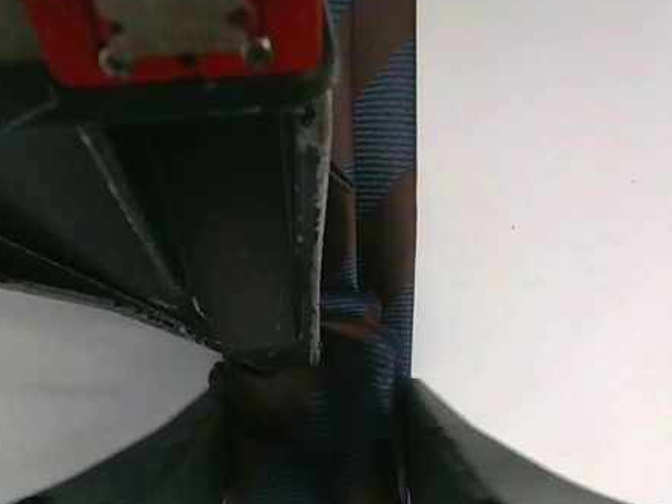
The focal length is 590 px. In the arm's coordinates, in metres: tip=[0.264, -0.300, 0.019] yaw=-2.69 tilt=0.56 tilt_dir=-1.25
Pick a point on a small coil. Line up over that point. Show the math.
Small coil: pixel (320, 462)
Where the gripper would land: (314, 392)
Gap right in the image ≈ 0.000 m
Gap up in the image ≈ -0.007 m
Image right, in the arm's axes = (cos(yaw), sin(yaw)) = (cos(-2.69), sin(-2.69)) = (-0.900, -0.436)
Image up, in the arm's axes = (-sin(yaw), cos(yaw)) = (0.436, -0.900)
Move = gap right * image right + gap up * image up = 0.000 * (-0.900, -0.436) + (-0.007) * (0.436, -0.900) = (-0.003, 0.006) m
Target = tip + move = (0.264, -0.300) + (-0.003, 0.006) = (0.261, -0.294) m
Length of the move = sqrt((-0.003)^2 + 0.006^2) = 0.007 m
Already lined up (within 0.02 m)? 0.007 < 0.02, so yes
